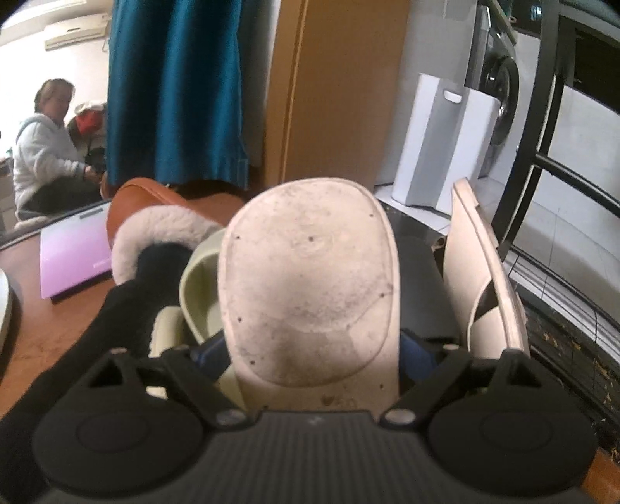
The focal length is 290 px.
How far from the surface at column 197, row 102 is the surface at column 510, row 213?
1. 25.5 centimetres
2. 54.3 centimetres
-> 2. 54.3 centimetres
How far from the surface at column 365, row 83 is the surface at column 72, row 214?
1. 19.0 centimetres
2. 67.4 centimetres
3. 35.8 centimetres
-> 2. 67.4 centimetres
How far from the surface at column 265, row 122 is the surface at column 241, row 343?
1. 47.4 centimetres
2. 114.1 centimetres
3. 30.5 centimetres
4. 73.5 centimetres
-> 1. 47.4 centimetres
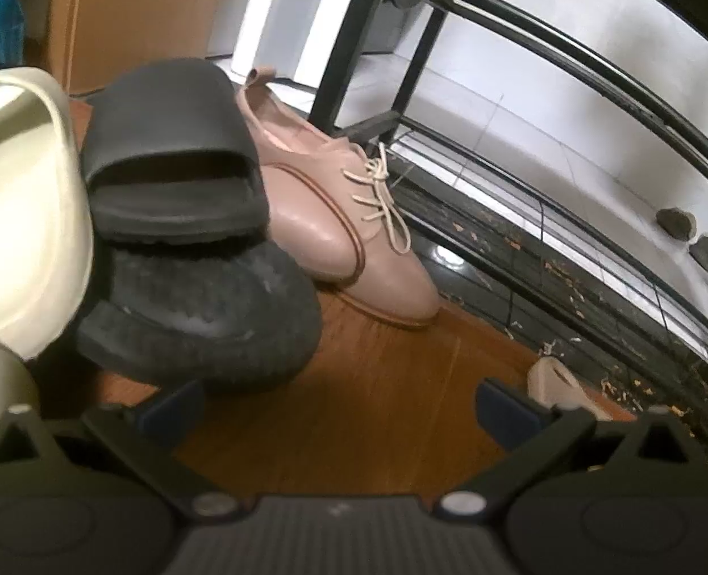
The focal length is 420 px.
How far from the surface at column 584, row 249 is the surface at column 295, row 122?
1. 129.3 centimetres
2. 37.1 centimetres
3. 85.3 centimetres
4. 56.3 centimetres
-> 4. 56.3 centimetres
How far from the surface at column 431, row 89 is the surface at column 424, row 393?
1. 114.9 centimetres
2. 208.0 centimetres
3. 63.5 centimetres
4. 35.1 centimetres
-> 1. 114.9 centimetres
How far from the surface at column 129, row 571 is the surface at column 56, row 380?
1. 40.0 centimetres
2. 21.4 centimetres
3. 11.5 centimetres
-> 2. 21.4 centimetres
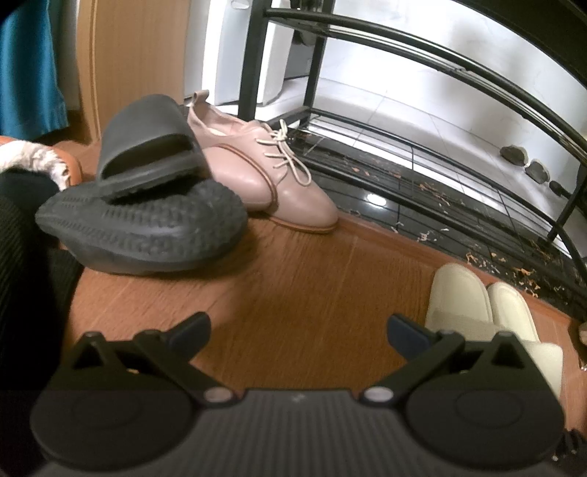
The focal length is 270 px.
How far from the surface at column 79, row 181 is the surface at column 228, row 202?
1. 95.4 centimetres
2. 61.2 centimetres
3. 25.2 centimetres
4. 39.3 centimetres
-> 3. 25.2 centimetres
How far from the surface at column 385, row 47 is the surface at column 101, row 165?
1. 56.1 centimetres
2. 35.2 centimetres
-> 1. 56.1 centimetres
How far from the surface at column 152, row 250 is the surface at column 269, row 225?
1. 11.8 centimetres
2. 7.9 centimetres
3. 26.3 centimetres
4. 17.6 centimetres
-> 4. 17.6 centimetres
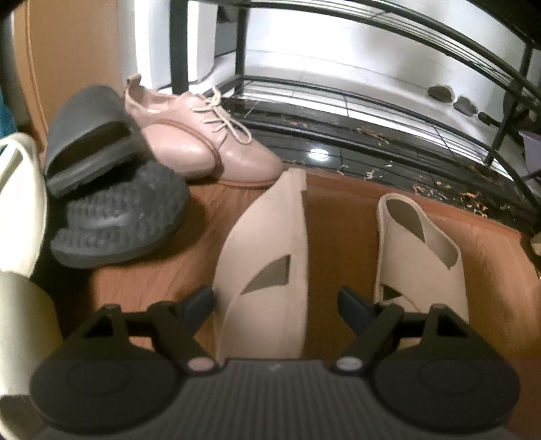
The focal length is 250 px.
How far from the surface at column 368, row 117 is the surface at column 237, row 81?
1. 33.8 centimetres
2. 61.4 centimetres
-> 1. 33.8 centimetres
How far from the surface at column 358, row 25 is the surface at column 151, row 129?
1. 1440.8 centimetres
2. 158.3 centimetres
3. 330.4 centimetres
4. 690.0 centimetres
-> 2. 158.3 centimetres
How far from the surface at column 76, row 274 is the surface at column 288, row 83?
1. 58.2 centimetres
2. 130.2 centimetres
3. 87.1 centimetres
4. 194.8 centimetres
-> 1. 58.2 centimetres
